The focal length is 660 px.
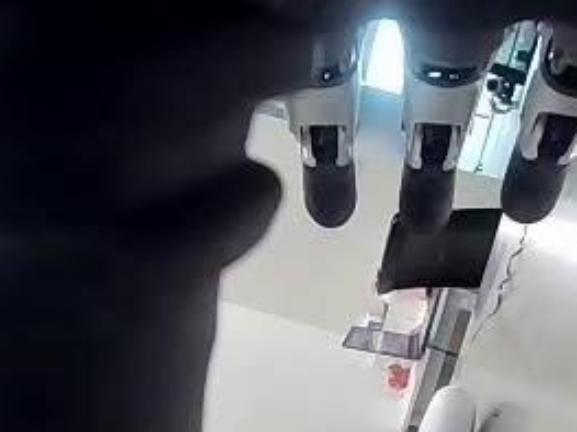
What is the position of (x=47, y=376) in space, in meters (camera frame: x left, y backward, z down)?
(0.019, -0.052, 0.013)

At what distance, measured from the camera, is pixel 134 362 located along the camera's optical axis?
5.5cm

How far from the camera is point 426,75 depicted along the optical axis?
159 mm

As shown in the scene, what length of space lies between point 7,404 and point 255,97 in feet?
0.103

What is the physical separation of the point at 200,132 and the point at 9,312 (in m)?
0.020

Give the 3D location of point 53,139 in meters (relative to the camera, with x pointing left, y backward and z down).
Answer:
(0.016, -0.048, -0.005)

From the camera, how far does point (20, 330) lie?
0.050 meters

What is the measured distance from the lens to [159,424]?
0.059m

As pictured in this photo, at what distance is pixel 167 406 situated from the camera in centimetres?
5.9

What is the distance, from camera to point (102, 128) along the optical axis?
4.9 cm

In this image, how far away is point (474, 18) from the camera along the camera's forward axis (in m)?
0.091

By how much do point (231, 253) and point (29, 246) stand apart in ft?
0.053

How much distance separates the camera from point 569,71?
0.445 feet

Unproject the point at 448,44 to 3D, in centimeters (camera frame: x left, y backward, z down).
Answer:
(-3.0, -13.1, -3.1)

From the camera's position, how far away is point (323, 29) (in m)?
0.067
